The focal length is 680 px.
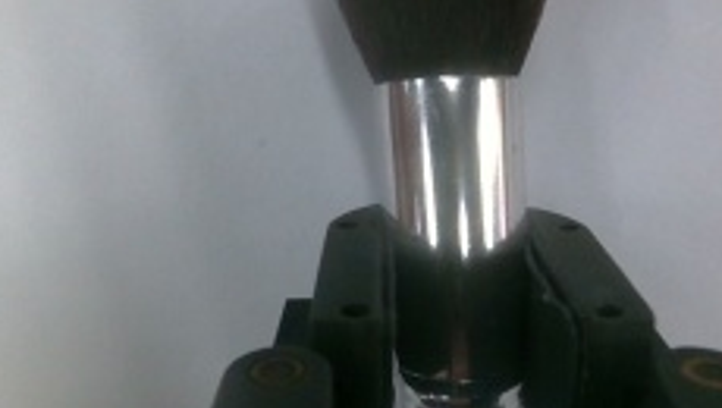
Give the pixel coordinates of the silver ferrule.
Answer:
(453, 183)

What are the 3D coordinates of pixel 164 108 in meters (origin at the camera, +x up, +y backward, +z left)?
(0.017, -0.124, 0.035)

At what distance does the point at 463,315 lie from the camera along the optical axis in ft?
0.282

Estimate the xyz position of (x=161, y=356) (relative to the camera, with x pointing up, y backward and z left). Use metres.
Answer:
(-0.028, -0.126, 0.036)

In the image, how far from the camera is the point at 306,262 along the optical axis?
0.122 m

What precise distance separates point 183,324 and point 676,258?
3.47 inches

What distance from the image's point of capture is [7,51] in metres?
0.126

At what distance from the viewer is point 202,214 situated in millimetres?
124

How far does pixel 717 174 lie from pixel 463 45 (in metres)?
0.059

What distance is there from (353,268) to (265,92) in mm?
50

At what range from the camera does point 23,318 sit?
12.8 cm

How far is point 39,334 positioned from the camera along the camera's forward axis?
128 millimetres

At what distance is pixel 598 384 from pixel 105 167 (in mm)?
93

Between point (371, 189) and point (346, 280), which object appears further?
point (371, 189)

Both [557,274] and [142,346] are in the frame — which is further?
[142,346]

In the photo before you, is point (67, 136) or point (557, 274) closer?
point (557, 274)

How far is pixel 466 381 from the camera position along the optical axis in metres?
0.085

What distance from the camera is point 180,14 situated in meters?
0.123
